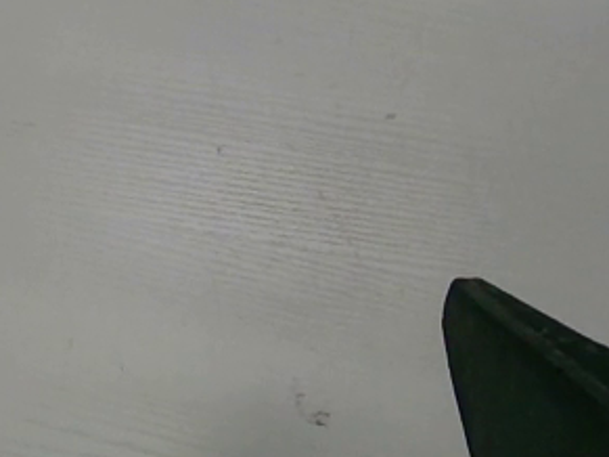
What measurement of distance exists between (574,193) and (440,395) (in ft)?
0.33

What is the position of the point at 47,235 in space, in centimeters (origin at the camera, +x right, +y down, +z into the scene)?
(-11.2, 0.3, 34.8)

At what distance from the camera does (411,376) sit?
1.132 feet

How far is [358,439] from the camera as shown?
342 millimetres

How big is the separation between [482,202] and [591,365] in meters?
0.26

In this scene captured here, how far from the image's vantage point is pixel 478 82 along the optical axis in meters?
0.36

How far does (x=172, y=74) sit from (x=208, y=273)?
0.09 m

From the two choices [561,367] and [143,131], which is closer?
[561,367]

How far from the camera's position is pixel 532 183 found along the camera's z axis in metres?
0.35

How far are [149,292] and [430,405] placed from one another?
0.412ft

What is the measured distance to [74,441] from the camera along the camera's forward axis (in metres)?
0.34

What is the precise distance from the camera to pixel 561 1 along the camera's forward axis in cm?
36.3

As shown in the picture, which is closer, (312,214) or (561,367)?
(561,367)

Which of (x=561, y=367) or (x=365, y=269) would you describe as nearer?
(x=561, y=367)

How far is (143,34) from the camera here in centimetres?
35.9

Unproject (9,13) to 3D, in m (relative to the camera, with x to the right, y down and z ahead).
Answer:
(-0.134, -0.098, 0.359)

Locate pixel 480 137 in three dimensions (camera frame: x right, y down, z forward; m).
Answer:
(0.074, -0.039, 0.356)

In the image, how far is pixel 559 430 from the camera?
0.10 metres

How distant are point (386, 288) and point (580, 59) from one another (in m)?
0.13

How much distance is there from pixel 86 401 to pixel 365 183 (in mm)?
150

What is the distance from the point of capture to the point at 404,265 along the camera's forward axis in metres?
0.35
